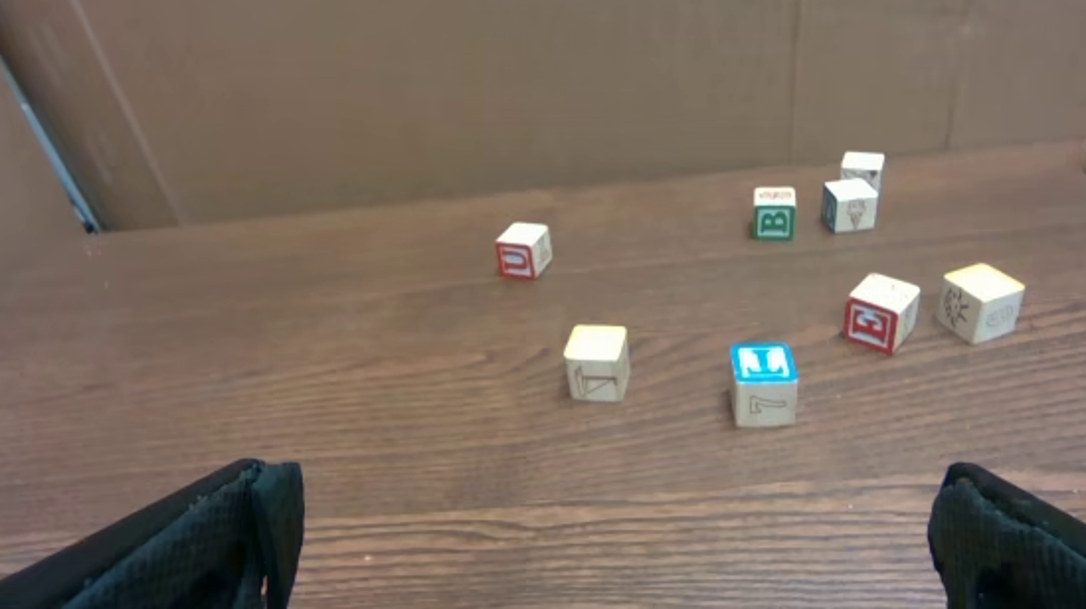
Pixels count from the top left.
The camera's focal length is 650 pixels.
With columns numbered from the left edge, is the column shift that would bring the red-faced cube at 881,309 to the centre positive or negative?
negative
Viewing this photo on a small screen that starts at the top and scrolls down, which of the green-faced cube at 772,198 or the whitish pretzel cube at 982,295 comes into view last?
the whitish pretzel cube
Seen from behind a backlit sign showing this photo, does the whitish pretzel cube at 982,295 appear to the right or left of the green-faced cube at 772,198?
left
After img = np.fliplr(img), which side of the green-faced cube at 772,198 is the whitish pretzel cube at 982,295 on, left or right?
left
